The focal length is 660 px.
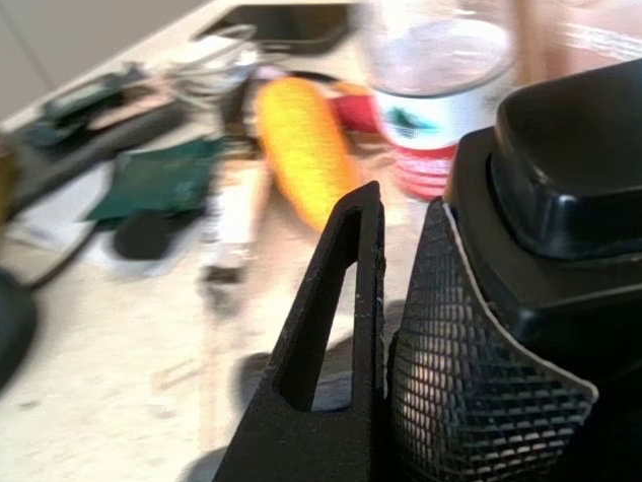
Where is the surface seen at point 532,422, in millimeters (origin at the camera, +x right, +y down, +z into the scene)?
(21, 18, 63)

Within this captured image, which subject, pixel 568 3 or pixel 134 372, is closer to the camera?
pixel 568 3

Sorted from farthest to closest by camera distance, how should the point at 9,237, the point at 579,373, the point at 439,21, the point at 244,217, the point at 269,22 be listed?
1. the point at 269,22
2. the point at 9,237
3. the point at 244,217
4. the point at 439,21
5. the point at 579,373

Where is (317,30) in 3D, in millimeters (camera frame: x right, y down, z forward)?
(-2, -194, 610)

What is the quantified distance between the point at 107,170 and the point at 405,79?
13.02 inches

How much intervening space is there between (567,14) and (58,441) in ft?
1.03

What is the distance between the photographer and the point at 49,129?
1.899 ft

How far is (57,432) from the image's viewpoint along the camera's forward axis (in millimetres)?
346

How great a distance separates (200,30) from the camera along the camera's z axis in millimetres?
721

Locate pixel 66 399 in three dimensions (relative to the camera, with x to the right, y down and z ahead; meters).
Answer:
(-0.133, 0.084, 0.362)

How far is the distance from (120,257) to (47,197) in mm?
149

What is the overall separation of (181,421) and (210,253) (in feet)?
0.31

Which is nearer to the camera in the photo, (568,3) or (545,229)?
(545,229)

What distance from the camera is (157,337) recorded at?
1.236ft

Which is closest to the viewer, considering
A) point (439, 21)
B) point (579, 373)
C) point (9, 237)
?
point (579, 373)

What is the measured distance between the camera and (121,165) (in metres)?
0.51

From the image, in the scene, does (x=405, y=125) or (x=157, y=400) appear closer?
(x=405, y=125)

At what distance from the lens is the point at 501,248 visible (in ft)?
0.21

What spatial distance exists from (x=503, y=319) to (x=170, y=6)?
191.6 centimetres

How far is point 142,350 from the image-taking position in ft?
1.22

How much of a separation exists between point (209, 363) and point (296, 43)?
13.87 inches

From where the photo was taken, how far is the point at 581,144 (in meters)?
0.06

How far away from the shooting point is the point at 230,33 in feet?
2.00
